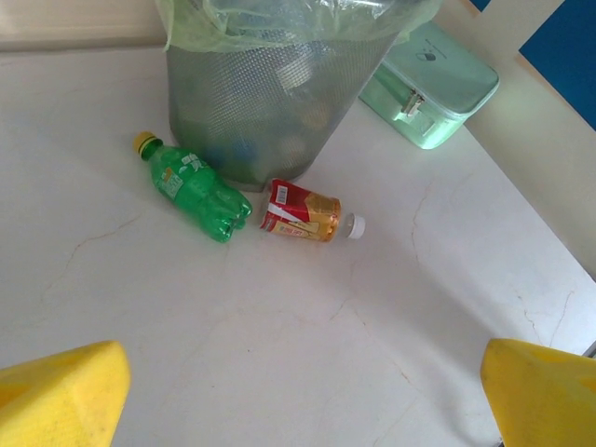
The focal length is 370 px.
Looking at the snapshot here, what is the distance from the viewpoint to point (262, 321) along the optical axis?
405 millimetres

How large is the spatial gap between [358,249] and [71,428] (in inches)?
17.34

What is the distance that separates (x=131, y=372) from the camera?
0.342m

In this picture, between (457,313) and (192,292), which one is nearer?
(192,292)

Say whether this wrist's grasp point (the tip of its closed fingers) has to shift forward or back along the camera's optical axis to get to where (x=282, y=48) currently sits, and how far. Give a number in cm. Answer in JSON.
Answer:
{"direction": "forward", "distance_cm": 19.8}

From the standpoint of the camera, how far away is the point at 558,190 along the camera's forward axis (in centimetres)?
69.1

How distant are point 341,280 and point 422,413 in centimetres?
17.4

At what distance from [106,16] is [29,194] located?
0.977 feet

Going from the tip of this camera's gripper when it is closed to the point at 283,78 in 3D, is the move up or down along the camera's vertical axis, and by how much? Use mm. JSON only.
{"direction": "up", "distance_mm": 162}

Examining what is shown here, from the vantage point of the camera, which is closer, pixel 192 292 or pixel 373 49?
pixel 373 49

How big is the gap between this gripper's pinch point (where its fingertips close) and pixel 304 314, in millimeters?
339

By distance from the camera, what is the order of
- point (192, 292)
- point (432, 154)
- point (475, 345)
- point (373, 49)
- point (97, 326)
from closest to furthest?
1. point (373, 49)
2. point (97, 326)
3. point (192, 292)
4. point (475, 345)
5. point (432, 154)

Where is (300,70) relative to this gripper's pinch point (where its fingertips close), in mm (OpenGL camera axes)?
(0, 167, -222)

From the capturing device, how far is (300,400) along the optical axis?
0.376 meters

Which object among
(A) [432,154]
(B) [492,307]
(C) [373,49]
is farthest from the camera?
(A) [432,154]

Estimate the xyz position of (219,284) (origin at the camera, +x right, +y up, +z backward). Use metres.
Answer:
(-0.089, -0.069, -0.410)

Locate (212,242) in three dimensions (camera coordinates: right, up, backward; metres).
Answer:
(-0.101, -0.023, -0.433)

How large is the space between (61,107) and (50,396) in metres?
0.501

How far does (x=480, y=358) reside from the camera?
0.469 m

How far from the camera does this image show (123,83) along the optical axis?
1.673 ft

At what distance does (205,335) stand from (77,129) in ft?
0.991

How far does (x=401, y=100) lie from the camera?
596 mm

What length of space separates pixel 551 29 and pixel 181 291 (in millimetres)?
739

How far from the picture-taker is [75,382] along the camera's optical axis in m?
0.074

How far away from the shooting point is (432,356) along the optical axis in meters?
0.449

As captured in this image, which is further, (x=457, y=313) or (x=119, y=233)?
(x=457, y=313)

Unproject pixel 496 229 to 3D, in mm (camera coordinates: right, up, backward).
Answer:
(328, -11, -603)
